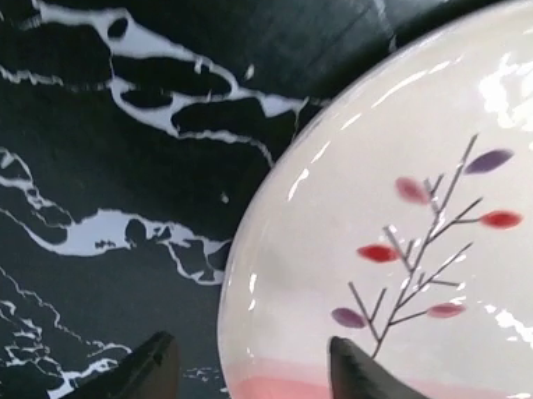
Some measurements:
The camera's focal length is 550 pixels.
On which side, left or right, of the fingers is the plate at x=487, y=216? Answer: right
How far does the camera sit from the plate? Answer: 17.2 cm
